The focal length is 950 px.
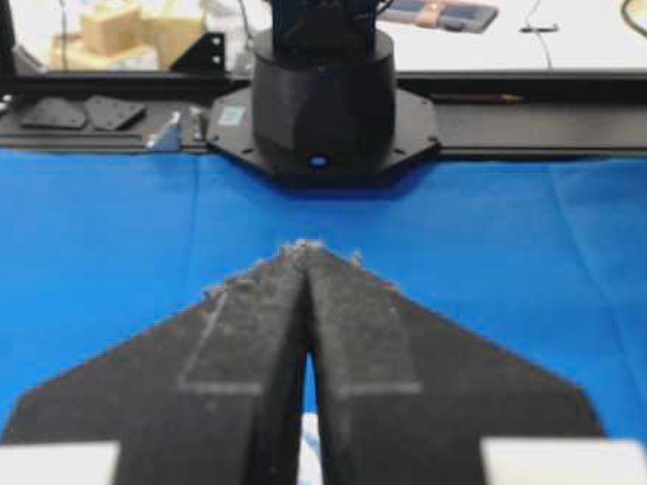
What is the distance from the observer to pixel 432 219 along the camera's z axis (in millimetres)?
724

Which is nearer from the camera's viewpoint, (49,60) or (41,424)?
(41,424)

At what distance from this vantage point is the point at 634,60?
1.11 m

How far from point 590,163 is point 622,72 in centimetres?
19.4

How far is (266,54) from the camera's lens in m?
0.77

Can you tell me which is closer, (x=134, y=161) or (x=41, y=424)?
(x=41, y=424)

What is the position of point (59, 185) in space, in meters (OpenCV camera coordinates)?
(-0.213, -0.046, 0.765)

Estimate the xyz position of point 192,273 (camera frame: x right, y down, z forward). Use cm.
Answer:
(-9.0, 2.1, 65.8)

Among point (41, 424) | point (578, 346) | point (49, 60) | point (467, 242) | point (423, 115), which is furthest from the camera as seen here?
point (49, 60)

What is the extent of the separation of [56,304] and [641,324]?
38.0 centimetres

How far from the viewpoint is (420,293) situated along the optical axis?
25.23 inches

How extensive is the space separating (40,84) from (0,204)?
0.24m

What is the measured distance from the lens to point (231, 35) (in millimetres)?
1052

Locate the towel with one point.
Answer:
[311, 484]

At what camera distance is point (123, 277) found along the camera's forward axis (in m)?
0.65

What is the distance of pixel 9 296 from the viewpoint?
632 millimetres

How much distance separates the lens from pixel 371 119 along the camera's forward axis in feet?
2.56

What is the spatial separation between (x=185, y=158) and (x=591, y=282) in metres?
0.35
